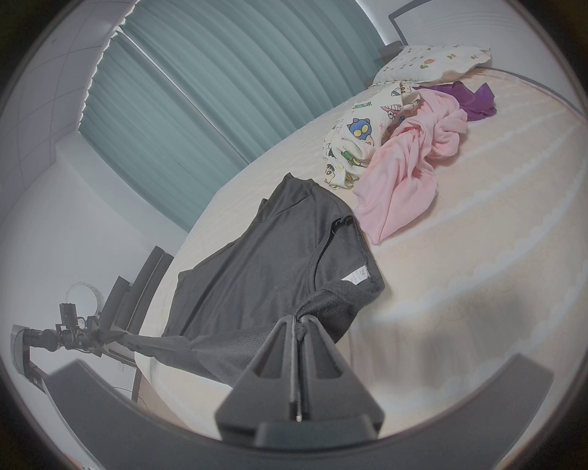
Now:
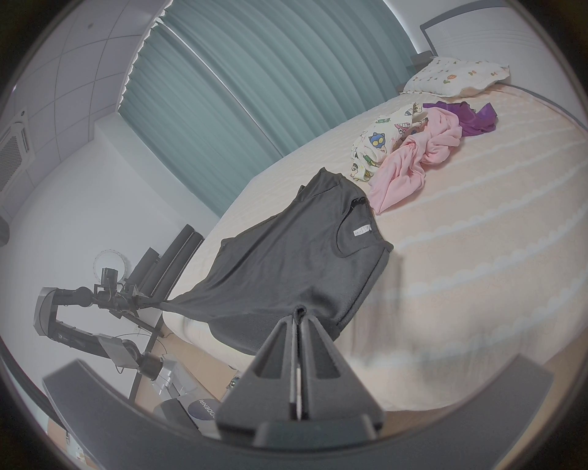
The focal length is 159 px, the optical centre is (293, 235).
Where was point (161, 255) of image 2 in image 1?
[132, 283]
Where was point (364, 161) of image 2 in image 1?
[343, 160]
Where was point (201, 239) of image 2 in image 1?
[171, 261]
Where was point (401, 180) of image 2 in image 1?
[411, 186]
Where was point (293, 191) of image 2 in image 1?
[255, 207]
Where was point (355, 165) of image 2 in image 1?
[330, 167]
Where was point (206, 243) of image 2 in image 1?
[169, 271]
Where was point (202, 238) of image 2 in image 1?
[172, 259]
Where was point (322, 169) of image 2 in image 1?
[288, 175]
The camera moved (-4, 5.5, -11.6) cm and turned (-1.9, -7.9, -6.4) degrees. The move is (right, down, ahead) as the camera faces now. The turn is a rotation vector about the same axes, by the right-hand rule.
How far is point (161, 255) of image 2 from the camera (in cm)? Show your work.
Match in image 1: (132, 283)
Lens distortion: too large to triangulate
Estimated depth ≈ 178.1 cm
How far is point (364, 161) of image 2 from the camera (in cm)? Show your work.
Match in image 1: (343, 160)
Lens distortion: too large to triangulate
Estimated depth ≈ 34.5 cm
